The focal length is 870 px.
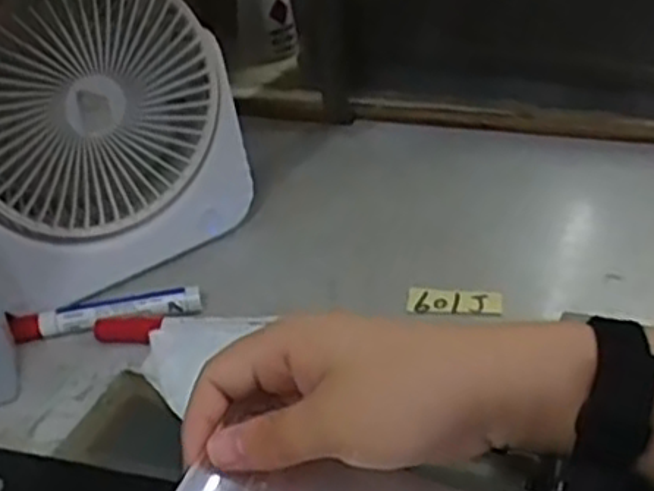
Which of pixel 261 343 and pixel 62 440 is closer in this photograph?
pixel 261 343

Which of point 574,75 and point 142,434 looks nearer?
point 142,434

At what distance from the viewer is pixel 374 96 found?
0.821 metres

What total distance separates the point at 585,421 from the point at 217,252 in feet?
1.090

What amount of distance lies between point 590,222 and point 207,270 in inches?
10.42

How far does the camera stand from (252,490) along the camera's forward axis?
1.190 ft

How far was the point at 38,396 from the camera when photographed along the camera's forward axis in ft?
1.638

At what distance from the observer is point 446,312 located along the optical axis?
0.524m

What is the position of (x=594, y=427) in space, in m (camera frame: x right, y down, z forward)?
(0.104, 0.070, 0.338)

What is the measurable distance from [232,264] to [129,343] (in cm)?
10.1

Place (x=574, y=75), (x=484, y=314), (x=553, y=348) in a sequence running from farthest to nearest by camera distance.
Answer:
(x=574, y=75) > (x=484, y=314) > (x=553, y=348)

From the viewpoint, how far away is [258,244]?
611mm

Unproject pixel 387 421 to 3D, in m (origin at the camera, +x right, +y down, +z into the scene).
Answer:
(0.024, 0.070, 0.350)

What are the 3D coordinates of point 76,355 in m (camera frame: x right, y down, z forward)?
(-0.150, 0.066, 0.527)

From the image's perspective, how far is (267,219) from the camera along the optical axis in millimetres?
638

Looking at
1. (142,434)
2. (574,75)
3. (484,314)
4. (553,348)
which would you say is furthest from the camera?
(574,75)

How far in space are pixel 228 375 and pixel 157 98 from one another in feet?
0.834

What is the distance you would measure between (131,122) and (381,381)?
0.917 feet

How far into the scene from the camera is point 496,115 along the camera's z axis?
0.760 meters

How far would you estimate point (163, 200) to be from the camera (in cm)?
58.0

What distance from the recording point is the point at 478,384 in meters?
0.349

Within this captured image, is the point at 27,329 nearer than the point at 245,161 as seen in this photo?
Yes

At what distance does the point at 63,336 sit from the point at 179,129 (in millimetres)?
151
